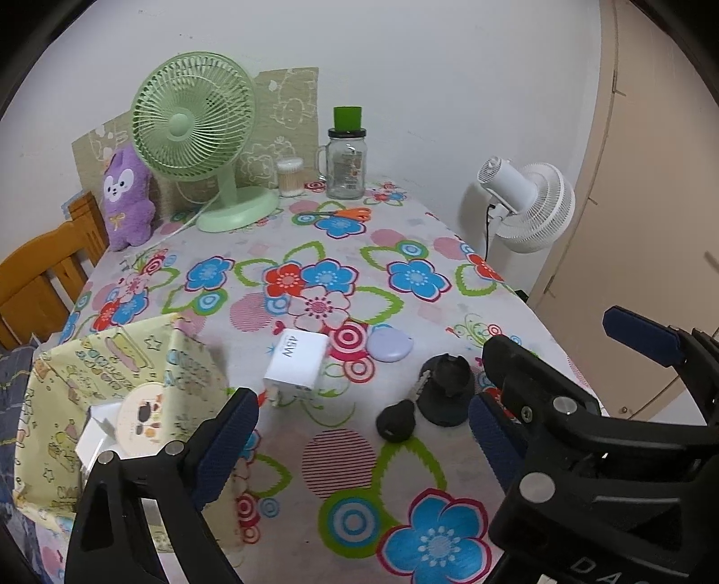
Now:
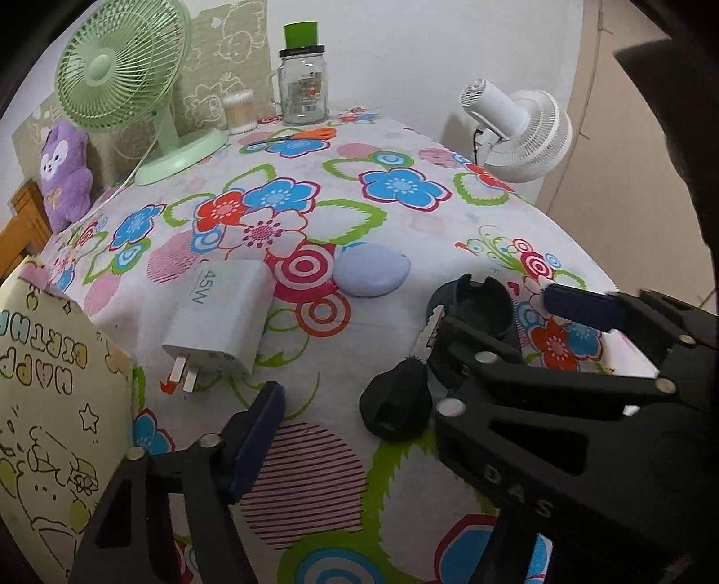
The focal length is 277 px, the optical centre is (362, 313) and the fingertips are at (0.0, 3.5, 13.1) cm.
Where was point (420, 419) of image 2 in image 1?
[407, 432]
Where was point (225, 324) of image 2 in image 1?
[306, 371]
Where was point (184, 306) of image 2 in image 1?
[277, 356]
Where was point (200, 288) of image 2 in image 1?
[287, 347]
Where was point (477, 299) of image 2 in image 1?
[450, 367]
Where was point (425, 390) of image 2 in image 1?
[412, 416]
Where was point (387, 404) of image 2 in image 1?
[391, 422]
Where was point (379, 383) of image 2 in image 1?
[388, 411]
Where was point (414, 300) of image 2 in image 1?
[413, 365]
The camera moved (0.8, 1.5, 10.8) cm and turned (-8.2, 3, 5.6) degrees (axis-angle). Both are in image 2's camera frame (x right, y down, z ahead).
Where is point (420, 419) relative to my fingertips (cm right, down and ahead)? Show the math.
Same point in image 1: (407, 432)
Lens distortion: too large to triangulate
Estimated depth ≈ 11.1 cm
Right of the camera ≈ 2.5 cm
Down from the camera ≈ 4.5 cm
Offset = (right, down, depth) - fingertips = (2.5, 4.5, 11.1) - (0.0, 3.5, 13.1) = (2.5, 1.0, -2.0) cm
Between the fingers? maybe
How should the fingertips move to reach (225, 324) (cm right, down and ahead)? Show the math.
Same point in image 1: (306, 371)
Lens distortion: too large to triangulate
Estimated depth ≈ 11.4 cm
Right of the camera ≈ -6.2 cm
Down from the camera ≈ 0.5 cm
Offset = (right, down, depth) - fingertips = (-6.2, 0.5, 11.4) - (0.0, 3.5, 13.1) = (-6.2, -3.0, -1.7) cm
Between the fingers? no
